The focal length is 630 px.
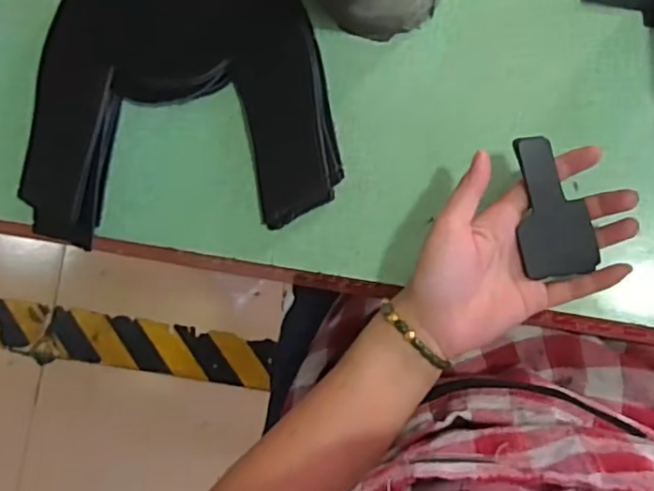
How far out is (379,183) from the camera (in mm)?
467

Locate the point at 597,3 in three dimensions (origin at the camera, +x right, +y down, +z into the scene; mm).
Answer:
(201, -180, 448)

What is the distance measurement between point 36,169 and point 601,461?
441 millimetres

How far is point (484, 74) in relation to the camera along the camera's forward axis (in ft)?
1.51

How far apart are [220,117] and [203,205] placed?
2.70 inches

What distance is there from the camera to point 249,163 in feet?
1.59

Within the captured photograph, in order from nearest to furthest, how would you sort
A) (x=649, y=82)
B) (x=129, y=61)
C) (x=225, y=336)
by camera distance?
(x=649, y=82)
(x=129, y=61)
(x=225, y=336)

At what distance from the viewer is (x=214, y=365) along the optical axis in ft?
4.12

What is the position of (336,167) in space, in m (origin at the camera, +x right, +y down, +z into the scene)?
(0.008, -0.058, 0.465)

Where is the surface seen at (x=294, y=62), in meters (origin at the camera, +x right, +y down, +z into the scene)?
(-0.023, -0.136, 0.466)

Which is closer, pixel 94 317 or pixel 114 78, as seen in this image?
pixel 114 78

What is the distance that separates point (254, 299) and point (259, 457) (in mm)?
849

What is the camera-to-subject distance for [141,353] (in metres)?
1.27

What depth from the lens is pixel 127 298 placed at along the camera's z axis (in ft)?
4.18

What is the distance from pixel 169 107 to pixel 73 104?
71mm

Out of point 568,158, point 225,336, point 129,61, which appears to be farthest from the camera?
point 225,336

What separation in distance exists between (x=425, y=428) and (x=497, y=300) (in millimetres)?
101

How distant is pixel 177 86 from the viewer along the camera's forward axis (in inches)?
19.36

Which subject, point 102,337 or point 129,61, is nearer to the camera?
point 129,61

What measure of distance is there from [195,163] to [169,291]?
2.600 feet

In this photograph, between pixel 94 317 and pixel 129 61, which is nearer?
pixel 129 61

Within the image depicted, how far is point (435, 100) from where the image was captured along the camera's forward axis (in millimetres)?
462

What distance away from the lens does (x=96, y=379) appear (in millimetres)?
1273
